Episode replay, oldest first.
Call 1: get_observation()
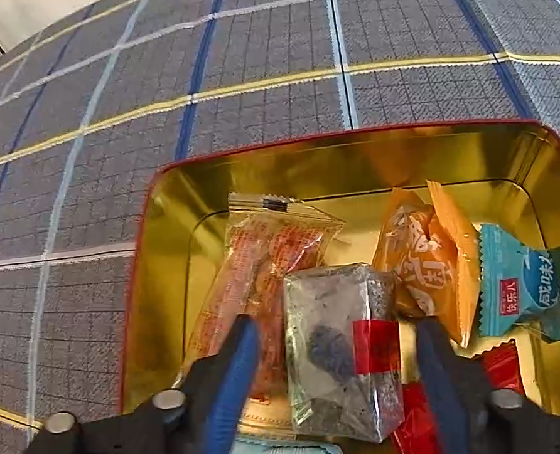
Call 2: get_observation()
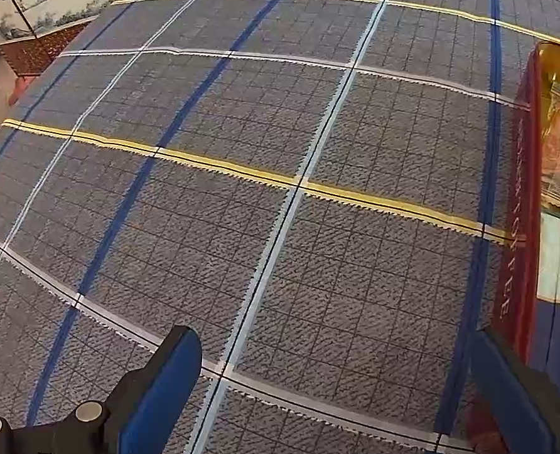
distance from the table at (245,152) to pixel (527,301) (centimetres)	18.0
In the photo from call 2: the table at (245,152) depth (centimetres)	23.8
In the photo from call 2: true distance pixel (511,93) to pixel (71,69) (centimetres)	41.8
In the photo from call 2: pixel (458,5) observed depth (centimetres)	28.8
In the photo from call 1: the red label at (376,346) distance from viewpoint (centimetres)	12.0
